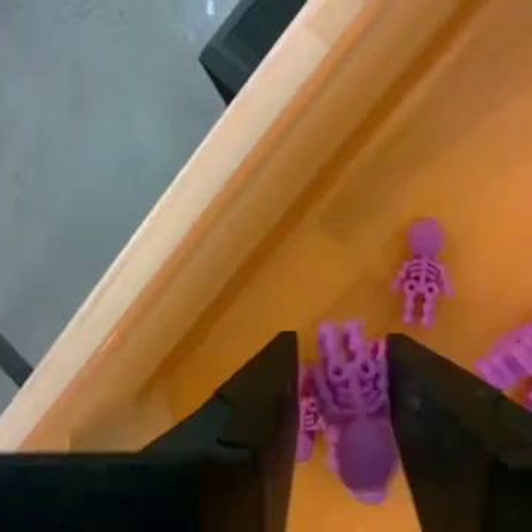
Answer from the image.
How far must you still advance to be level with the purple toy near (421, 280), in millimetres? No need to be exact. About 46 mm.
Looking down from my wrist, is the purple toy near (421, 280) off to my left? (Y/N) N.
